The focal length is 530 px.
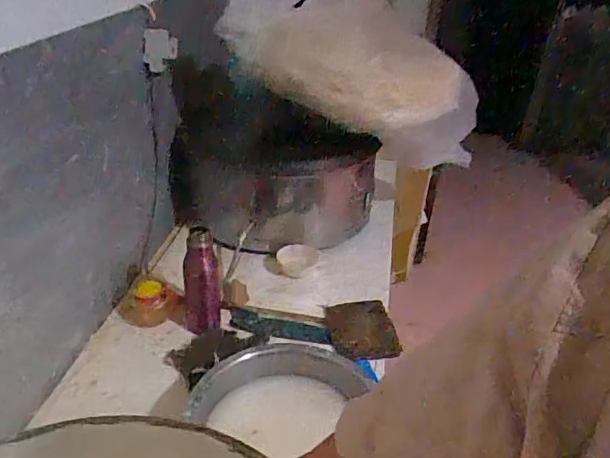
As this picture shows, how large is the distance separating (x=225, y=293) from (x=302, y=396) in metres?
0.396

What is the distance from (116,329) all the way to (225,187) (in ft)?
1.407

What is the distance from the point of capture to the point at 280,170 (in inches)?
53.23

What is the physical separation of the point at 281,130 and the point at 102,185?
42.0cm

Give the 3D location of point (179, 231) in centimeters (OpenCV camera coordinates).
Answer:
(-32.7, 0.6, 138.6)

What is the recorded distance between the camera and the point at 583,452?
0.232 meters

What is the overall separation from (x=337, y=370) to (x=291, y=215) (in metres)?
0.582

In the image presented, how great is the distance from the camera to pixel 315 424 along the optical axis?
0.979m

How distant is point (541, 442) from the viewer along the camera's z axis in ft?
0.791

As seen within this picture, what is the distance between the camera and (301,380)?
1.016 metres

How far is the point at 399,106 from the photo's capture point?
1.222m

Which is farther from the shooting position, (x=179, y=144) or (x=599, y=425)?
(x=179, y=144)

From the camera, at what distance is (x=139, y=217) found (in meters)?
1.319

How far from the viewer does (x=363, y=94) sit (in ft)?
3.831

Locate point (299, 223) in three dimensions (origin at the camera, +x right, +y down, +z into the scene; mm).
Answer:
(-17, -15, 1523)

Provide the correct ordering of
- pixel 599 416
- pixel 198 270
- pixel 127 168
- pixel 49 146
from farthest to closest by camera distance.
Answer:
pixel 198 270
pixel 127 168
pixel 49 146
pixel 599 416

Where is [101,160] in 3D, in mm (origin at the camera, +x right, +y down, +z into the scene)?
(-431, -145, 1127)

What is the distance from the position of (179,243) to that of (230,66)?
1.509ft

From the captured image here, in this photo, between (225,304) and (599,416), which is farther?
(225,304)

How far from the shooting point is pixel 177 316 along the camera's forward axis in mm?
1235

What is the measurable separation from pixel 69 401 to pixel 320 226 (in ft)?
2.682

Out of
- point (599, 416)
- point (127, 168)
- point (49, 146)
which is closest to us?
point (599, 416)
